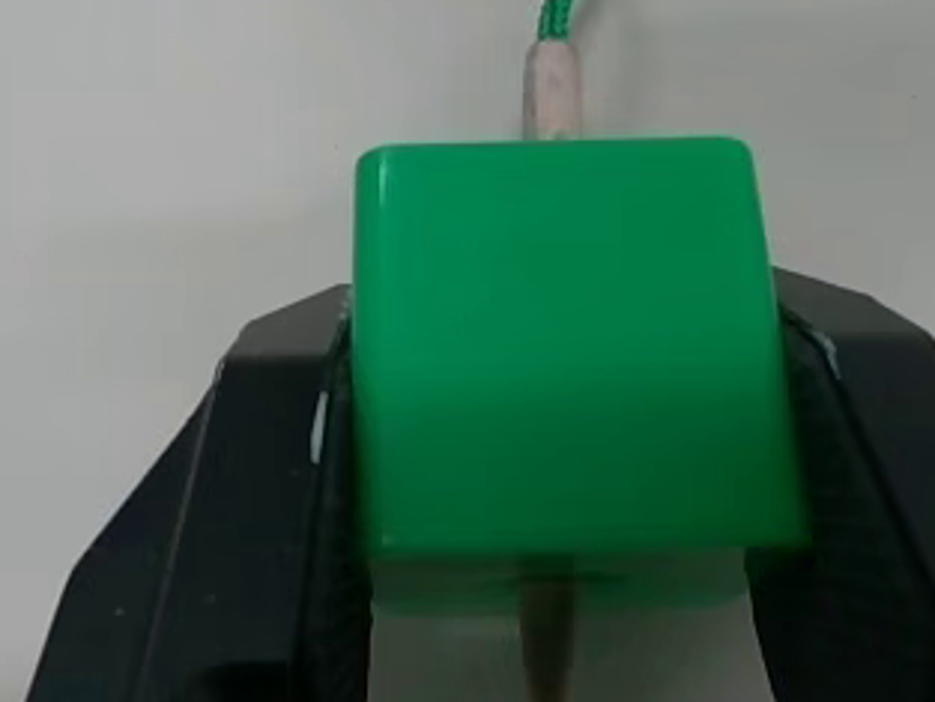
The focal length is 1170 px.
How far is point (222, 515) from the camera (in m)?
0.064
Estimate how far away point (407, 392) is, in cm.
7.5
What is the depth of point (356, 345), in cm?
7.6
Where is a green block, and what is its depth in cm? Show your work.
Pixel: (566, 339)
Edge pixels: (353, 381), (780, 365)
Size in the image = sqrt((780 - 353)**2 + (381 - 365)**2) = 427 px
Physical size ~ 2.7 cm
Distance from the camera = focal length * physical size / size in the image = 1170 * 2.7 / 427 = 7.4 cm
